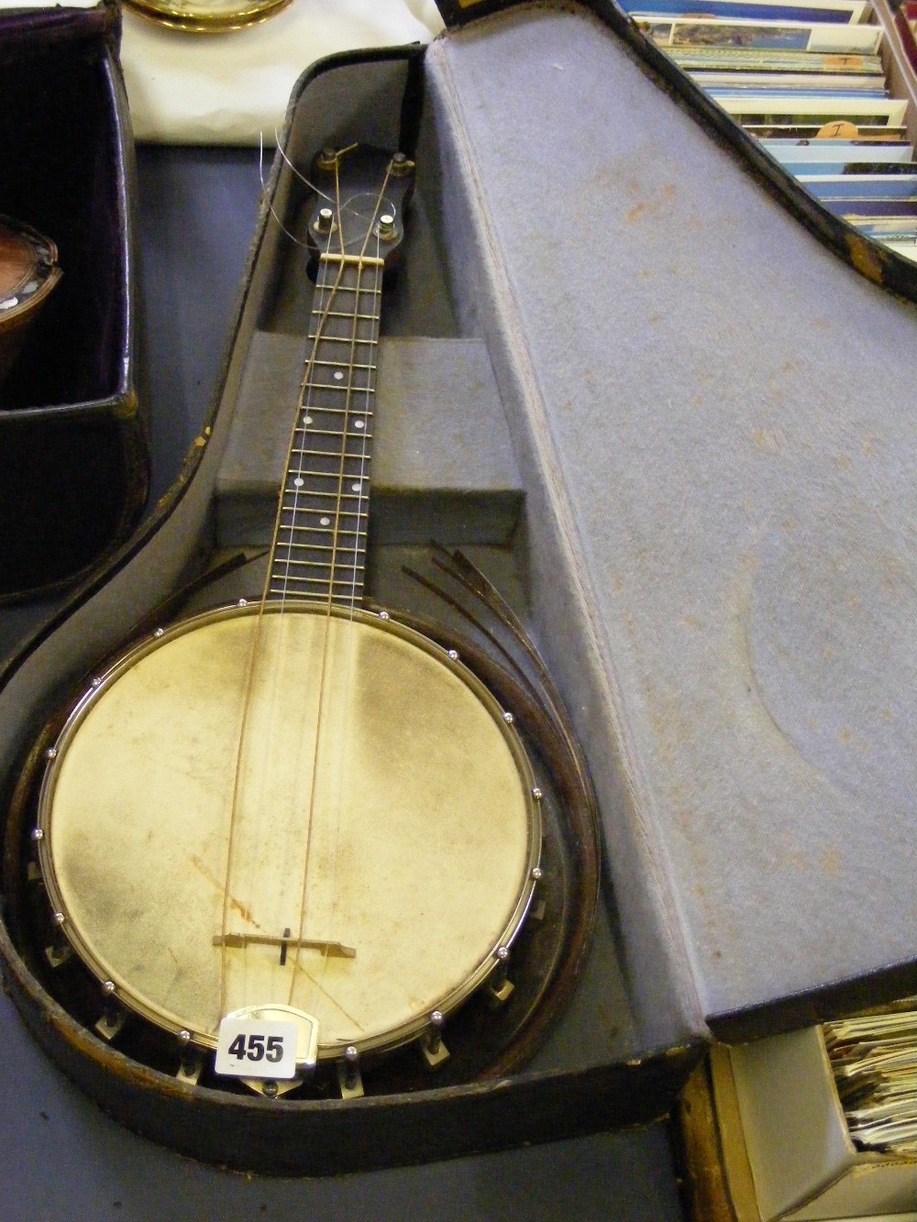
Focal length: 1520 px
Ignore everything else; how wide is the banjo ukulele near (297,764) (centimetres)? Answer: Somewhere near 22.0 centimetres.
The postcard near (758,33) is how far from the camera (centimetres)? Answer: I'd say 88.1 centimetres.
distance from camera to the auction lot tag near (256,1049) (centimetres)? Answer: It's about 62.6 centimetres away.
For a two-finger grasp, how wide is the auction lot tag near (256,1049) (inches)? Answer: Best guess: 1.3 inches.
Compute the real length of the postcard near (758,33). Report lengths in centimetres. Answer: around 14.0 centimetres
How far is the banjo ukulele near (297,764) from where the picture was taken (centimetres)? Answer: Its depth is about 69.6 centimetres.
